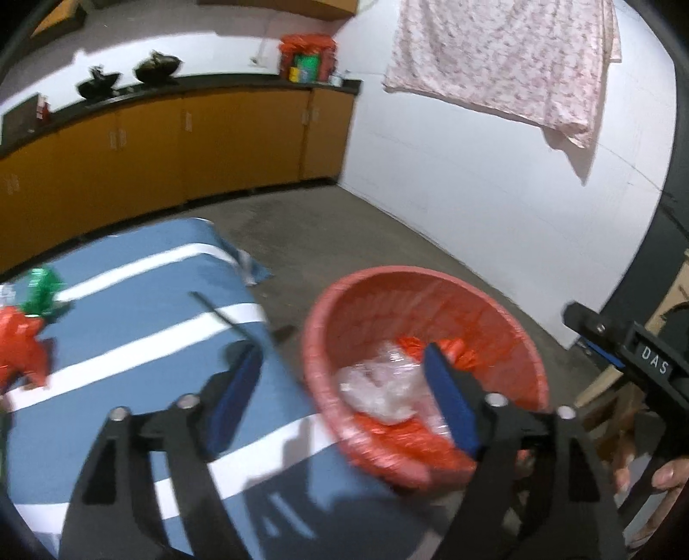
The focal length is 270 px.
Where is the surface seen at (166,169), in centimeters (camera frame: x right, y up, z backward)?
(-96.5, 60.4, -110.9)

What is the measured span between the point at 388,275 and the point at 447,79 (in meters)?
1.34

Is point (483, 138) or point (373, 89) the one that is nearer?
point (483, 138)

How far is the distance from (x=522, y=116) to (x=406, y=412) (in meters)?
1.26

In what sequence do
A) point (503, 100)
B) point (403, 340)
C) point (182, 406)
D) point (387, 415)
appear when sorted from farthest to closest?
point (503, 100) > point (403, 340) > point (387, 415) > point (182, 406)

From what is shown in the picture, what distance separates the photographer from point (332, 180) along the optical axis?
195.6 centimetres

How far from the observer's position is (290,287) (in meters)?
1.02

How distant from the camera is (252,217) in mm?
1394

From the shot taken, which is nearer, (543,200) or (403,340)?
(403,340)

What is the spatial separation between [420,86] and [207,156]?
1.26 m

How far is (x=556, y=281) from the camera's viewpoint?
37.37 inches

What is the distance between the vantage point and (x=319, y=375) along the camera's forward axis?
19.5cm

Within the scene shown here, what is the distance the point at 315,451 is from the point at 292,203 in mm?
1605

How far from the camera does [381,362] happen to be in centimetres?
34.5

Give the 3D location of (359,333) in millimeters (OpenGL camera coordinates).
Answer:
(21, -71, -352)

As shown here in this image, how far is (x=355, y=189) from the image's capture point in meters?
1.86

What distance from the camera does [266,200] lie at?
62.65 inches
